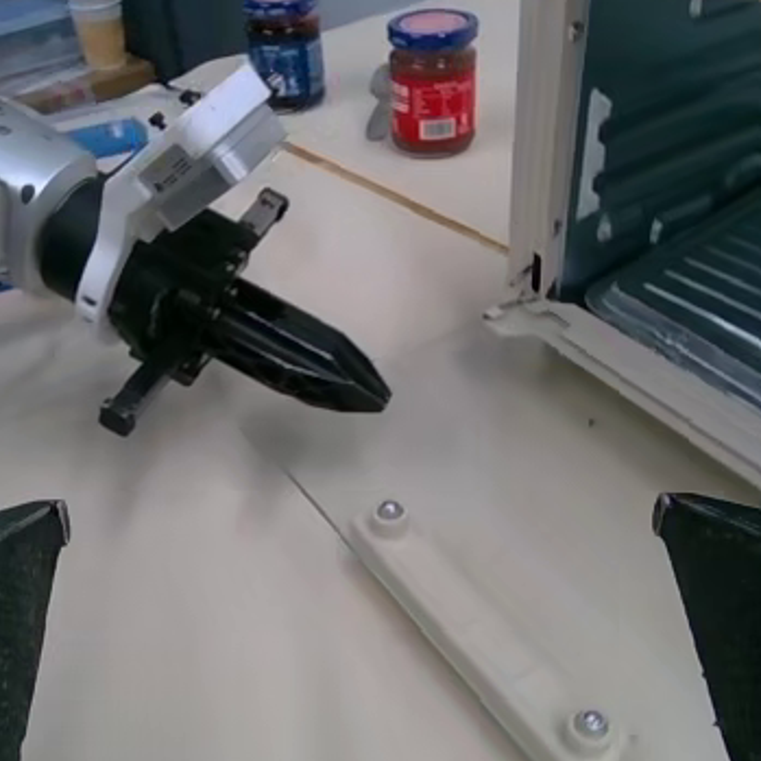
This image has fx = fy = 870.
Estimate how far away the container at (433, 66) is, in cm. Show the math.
Real size: about 9.0 cm
Opposite edges: (433, 9), (433, 155)
Size in the image = 155 - 9 = 146 px
Depth = focal length * real size / size in the image = 870 * 9.0 / 146 = 53.6 cm
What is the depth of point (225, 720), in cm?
27.4
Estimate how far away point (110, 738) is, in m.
0.274
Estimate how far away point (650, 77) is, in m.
0.336
